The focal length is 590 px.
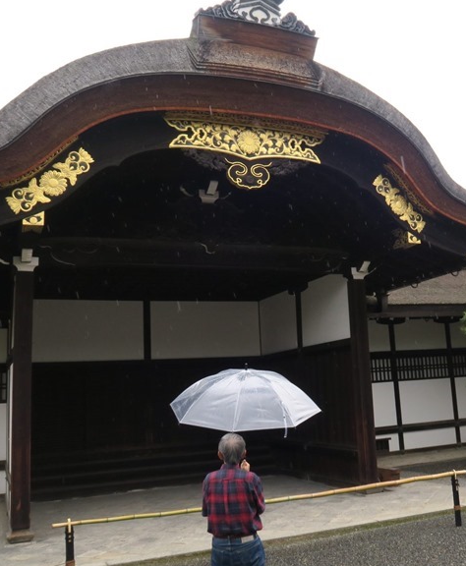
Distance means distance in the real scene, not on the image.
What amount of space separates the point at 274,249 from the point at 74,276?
3.06 metres

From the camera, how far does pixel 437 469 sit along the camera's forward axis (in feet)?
32.7

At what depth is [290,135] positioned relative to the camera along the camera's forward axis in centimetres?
643

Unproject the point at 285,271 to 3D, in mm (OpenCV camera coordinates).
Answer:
(761, -164, 8458)

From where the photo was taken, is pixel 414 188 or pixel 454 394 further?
pixel 454 394

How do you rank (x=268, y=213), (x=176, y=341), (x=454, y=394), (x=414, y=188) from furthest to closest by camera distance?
1. (x=454, y=394)
2. (x=176, y=341)
3. (x=268, y=213)
4. (x=414, y=188)

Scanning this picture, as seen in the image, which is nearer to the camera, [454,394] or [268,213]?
[268,213]

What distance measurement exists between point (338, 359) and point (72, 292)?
451 centimetres

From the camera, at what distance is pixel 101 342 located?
10075 mm

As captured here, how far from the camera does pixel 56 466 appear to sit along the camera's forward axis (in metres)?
9.28

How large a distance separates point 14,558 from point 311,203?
5.41 meters

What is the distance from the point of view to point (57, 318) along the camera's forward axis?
32.5ft

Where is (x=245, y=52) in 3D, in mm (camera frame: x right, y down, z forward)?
(135, -2529, 6395)

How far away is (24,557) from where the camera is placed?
5692mm

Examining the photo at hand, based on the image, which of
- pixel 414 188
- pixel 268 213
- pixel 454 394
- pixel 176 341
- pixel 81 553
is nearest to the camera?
pixel 81 553

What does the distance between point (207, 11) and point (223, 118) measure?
4.18 ft

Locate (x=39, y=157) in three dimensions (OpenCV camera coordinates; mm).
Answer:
(-1828, -1187, 5558)

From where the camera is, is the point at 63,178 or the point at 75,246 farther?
the point at 75,246

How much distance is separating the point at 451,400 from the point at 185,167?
8461 millimetres

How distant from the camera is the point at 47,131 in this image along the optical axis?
18.2ft

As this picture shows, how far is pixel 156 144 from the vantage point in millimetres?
6018

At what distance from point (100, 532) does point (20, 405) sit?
1682mm

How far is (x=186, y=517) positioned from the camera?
711cm
